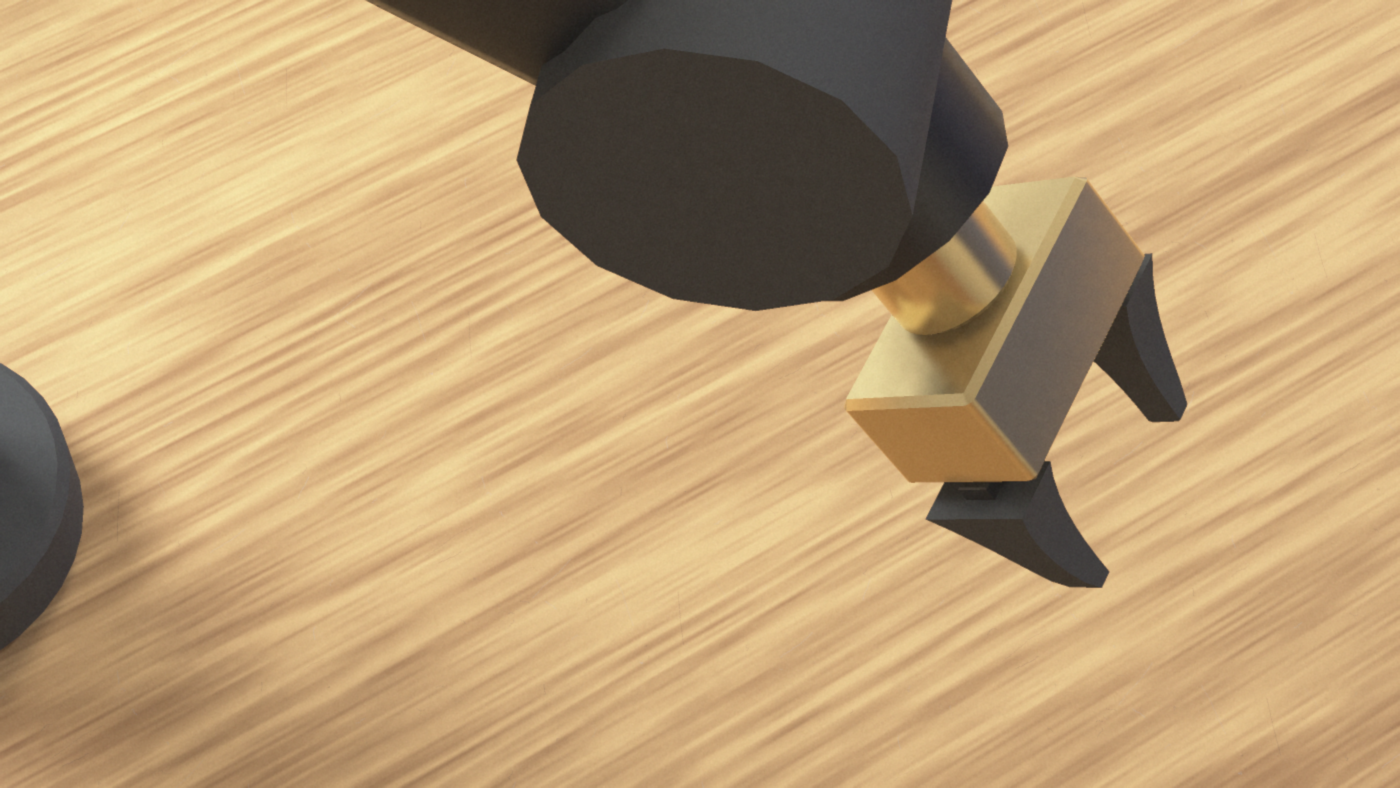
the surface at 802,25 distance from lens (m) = 0.685
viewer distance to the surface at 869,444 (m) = 1.065
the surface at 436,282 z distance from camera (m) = 1.111
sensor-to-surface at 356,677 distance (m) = 1.005
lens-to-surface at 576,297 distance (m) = 1.107
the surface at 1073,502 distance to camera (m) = 1.049
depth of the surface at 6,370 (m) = 1.045
